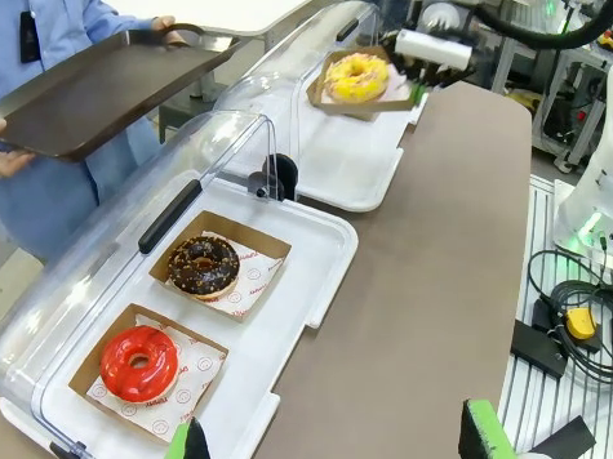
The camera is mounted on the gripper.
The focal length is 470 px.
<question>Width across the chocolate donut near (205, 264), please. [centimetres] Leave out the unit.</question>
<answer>8.9</answer>
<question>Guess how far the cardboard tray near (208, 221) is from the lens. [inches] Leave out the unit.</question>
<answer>25.1</answer>
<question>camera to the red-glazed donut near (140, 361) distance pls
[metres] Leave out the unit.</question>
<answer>0.509</answer>
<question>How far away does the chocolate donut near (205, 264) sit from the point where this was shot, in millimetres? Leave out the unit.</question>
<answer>589</answer>
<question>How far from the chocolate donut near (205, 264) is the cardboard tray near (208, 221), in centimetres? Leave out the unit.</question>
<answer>8.0</answer>
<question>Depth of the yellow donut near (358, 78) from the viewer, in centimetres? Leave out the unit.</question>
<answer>61.6</answer>
